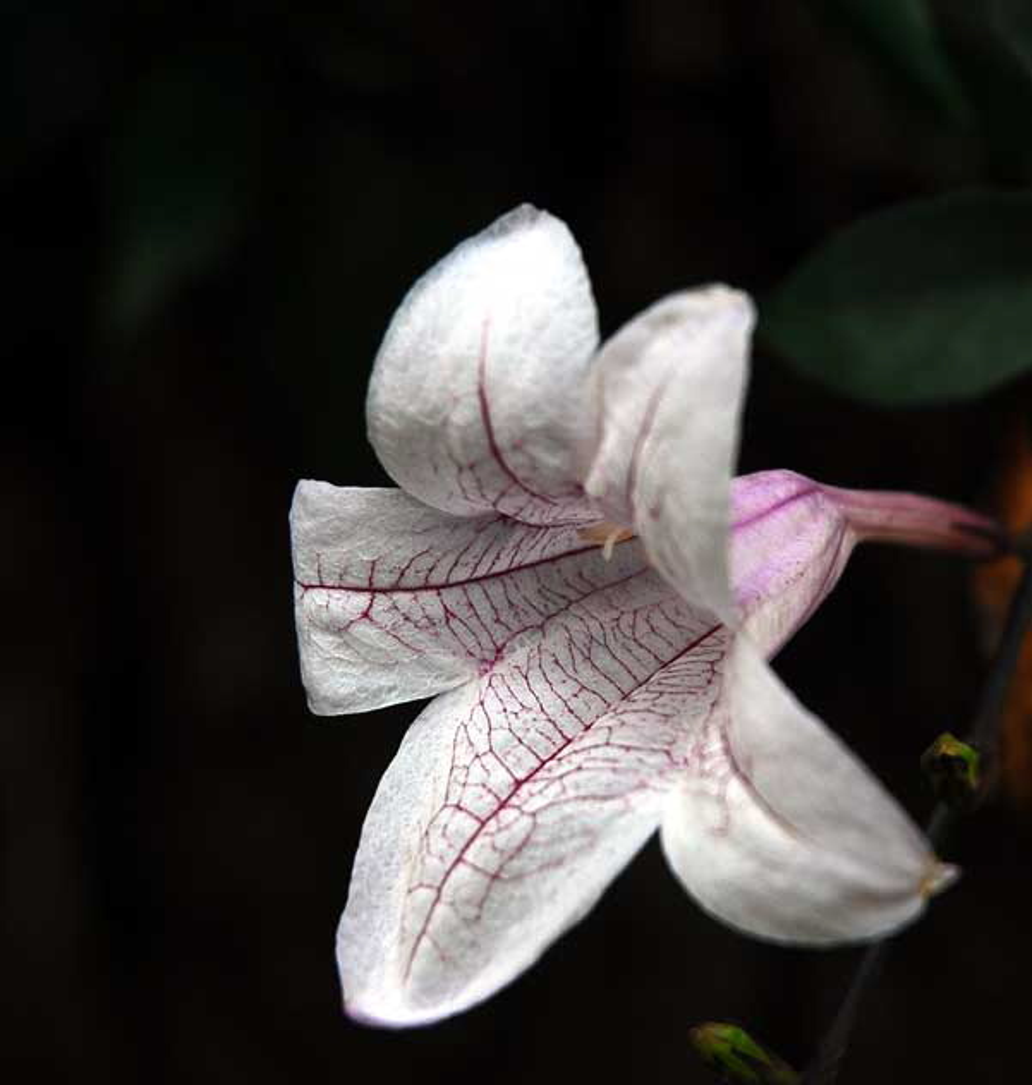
Please determine how far apart the flower bud at (x=952, y=771) and point (x=473, y=428) are. Roughly is fine.
~3 centimeters
distance from camera to the green bud at (x=739, y=1056)? Roughly is fine.
~14 centimeters
Please report the distance between the lens and the flower petal at (x=521, y=802). Roughly is fine.
~14 centimeters
Estimate the real-world distance between the flower petal at (x=521, y=802) and the green bud at (x=739, y=1056). Roughly is fine.
~2 centimeters
Please give distance of point (x=543, y=709) from the lower petal at (x=790, y=823). Roughly is fine.
~3 centimeters
What distance is point (x=510, y=424) from the camera at? Roughly is fine.
~13 centimeters
